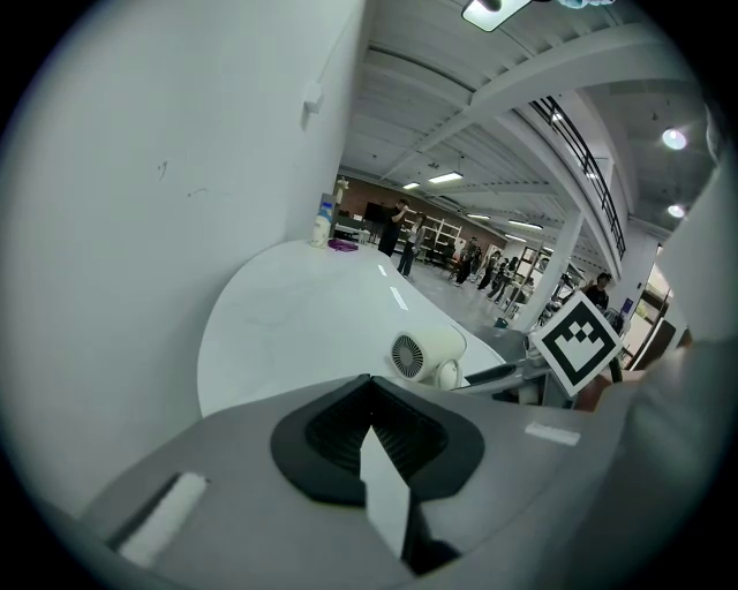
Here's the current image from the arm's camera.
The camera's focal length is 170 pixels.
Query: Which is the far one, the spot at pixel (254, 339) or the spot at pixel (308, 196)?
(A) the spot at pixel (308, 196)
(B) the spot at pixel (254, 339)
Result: (A) the spot at pixel (308, 196)
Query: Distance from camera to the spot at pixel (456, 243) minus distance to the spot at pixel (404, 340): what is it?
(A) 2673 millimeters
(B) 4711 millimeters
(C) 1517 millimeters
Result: (B) 4711 millimeters
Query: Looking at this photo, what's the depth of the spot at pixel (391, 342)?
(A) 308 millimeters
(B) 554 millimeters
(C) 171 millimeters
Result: (A) 308 millimeters
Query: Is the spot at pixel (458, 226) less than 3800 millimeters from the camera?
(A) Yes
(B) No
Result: (B) No
